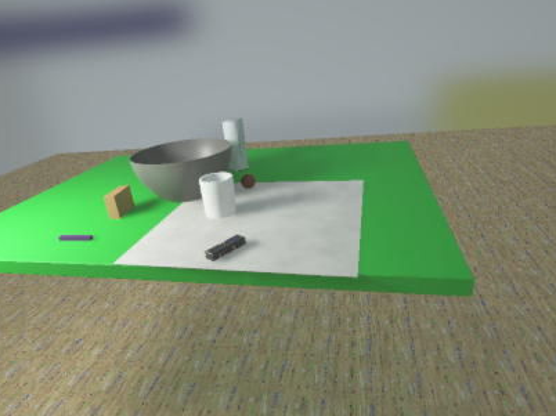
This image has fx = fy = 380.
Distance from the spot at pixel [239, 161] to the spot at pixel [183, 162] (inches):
10.8
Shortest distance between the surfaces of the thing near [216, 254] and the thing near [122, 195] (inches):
11.5
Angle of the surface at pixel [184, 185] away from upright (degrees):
29
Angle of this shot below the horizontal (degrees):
22
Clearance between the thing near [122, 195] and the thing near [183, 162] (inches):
1.0
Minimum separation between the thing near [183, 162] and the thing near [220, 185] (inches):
1.1
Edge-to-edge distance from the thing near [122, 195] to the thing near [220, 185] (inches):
7.3
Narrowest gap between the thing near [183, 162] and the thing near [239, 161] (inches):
2.1
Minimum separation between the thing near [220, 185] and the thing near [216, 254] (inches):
4.3
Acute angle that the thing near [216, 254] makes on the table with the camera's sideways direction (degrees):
48
